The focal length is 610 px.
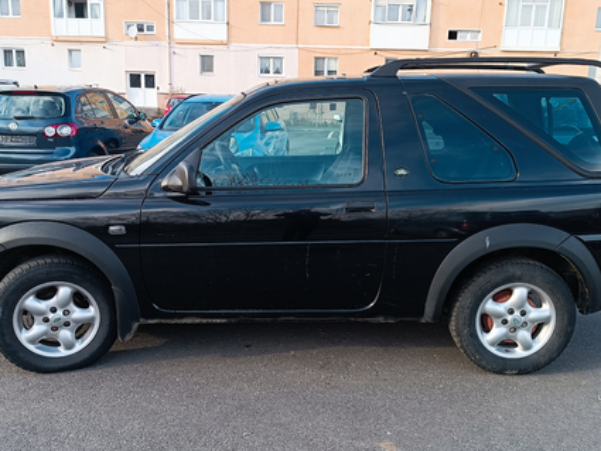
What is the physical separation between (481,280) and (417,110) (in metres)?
1.13

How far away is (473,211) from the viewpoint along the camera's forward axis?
3.74 metres

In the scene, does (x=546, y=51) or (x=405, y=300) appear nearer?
(x=405, y=300)

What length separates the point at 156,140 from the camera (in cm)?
945

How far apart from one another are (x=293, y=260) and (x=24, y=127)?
7259 mm

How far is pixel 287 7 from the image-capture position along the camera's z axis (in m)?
37.3

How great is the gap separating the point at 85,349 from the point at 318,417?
1.58 m

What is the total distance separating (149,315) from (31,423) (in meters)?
0.92

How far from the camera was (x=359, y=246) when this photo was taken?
3738 millimetres

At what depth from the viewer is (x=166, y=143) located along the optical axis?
13.6ft

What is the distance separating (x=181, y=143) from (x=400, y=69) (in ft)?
4.88

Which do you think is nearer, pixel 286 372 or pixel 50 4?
pixel 286 372

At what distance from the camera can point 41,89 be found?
9.76 m

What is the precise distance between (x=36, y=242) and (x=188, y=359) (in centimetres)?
122

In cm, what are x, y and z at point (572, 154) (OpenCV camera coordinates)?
(172, -45, 387)

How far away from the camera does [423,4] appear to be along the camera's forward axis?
120 feet

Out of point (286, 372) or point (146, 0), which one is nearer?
point (286, 372)

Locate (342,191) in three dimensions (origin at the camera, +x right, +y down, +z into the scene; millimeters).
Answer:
(257, -205, 3723)

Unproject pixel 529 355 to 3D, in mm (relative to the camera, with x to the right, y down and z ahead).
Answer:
(1463, 831, 3875)

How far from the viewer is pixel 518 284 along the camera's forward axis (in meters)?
3.82

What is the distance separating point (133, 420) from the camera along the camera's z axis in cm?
333
